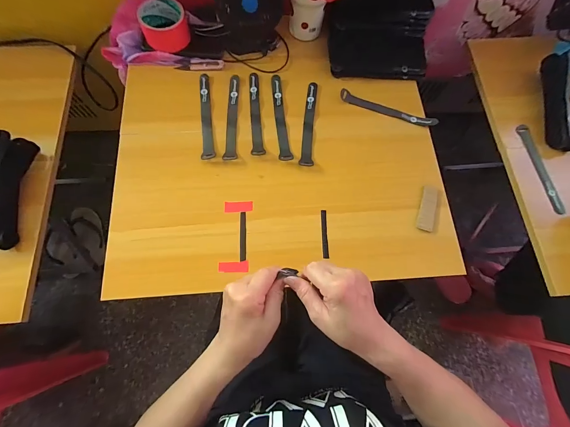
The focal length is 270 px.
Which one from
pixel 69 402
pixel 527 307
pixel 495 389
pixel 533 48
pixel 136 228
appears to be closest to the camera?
pixel 136 228

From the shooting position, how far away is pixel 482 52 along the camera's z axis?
0.622 metres

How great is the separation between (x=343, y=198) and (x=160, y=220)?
1.057 ft

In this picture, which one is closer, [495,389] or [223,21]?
[223,21]

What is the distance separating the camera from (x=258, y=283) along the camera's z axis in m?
0.313

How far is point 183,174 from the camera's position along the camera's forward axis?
0.482 meters

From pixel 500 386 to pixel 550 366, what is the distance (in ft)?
1.391

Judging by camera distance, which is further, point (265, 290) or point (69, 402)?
point (69, 402)

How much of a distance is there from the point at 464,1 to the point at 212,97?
0.602m

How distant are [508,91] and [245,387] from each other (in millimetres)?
824

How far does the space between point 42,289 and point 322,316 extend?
111.1 centimetres

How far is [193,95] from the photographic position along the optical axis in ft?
1.773

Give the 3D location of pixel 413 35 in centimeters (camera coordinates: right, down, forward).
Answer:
(27.5, -38.1, 58.1)

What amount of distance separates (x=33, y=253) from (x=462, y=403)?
0.698 metres

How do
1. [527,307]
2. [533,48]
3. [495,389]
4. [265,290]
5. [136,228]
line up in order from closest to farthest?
[265,290]
[136,228]
[533,48]
[527,307]
[495,389]

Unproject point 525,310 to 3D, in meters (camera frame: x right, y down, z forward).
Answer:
(0.647, 0.262, 0.733)

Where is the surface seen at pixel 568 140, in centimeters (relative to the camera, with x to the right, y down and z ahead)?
(57.3, -14.7, 55.0)

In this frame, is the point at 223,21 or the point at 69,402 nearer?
the point at 223,21

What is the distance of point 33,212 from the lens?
504 millimetres

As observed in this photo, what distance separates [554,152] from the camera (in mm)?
576

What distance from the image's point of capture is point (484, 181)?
3.844ft

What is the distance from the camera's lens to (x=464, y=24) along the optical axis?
2.171 feet

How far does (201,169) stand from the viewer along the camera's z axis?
490mm
